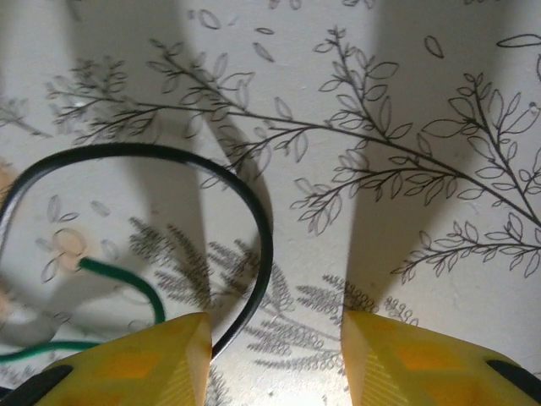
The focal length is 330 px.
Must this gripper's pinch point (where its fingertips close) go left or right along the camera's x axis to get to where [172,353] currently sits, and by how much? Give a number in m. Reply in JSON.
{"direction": "left", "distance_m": 0.022}

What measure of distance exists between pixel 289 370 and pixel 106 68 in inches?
3.77

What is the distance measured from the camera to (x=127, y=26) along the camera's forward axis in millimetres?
75

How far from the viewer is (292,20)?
0.072m

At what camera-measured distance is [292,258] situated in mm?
88

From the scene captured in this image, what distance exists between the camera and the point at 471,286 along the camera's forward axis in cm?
8.6

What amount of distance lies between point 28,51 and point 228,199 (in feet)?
0.195

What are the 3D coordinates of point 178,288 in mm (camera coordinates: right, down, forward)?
(-27, 24, 93)

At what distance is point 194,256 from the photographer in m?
0.090

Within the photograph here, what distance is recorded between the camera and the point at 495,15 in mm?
69

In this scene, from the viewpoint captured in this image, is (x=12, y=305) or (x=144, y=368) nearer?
(x=144, y=368)

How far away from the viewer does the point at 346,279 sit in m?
0.089

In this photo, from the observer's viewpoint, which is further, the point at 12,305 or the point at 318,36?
the point at 12,305

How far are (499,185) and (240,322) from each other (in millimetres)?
76

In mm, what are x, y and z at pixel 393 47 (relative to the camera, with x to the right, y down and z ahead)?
(27, -34, 72)

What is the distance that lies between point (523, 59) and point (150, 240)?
0.325ft

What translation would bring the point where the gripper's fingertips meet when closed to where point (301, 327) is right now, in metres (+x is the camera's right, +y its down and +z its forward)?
(0.007, 0.000, 0.001)

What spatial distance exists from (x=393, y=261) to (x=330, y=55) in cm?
5.3

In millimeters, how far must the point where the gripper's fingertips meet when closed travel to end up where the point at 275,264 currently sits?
20

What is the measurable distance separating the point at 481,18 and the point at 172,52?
68mm

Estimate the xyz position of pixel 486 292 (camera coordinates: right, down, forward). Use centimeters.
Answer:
(5.7, 2.4, 8.7)

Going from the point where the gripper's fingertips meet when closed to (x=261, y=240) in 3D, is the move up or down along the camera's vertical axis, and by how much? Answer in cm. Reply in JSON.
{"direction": "up", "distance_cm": 2.6}

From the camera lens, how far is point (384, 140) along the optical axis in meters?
0.078

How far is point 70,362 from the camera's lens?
6.6 centimetres
